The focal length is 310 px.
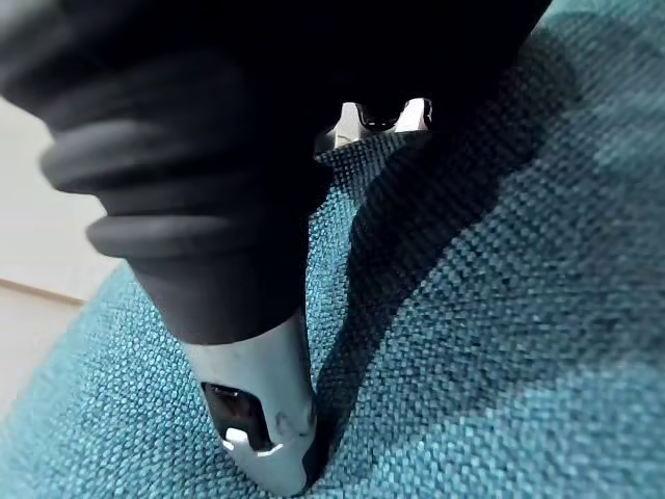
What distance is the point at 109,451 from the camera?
0.089 metres

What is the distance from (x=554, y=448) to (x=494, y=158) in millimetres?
71

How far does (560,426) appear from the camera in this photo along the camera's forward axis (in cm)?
6.3

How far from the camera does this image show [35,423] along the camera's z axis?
4.32 inches

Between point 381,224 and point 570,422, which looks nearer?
point 570,422

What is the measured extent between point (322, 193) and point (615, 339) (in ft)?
0.225

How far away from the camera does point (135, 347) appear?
0.110m

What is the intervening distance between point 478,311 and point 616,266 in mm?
29

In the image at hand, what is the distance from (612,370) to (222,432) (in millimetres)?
85

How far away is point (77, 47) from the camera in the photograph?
1.54 inches

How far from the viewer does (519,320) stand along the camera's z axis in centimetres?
7.1

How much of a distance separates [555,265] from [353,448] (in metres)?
0.063

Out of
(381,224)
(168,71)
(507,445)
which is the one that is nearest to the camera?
(168,71)

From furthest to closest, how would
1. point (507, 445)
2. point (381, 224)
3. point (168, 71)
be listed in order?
1. point (381, 224)
2. point (507, 445)
3. point (168, 71)

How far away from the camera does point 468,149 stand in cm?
9.3

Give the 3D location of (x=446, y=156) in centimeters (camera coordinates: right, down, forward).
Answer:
(3.7, -3.2, 9.6)

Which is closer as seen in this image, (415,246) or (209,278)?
(209,278)

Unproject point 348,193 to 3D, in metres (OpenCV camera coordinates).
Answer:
(0.009, -0.024, 0.111)

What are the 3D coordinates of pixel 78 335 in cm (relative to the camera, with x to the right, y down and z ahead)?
(-10.1, 3.0, 12.9)

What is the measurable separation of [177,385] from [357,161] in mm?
96

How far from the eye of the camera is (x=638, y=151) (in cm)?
7.4

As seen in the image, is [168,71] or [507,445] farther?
[507,445]

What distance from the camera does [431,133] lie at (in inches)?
4.10
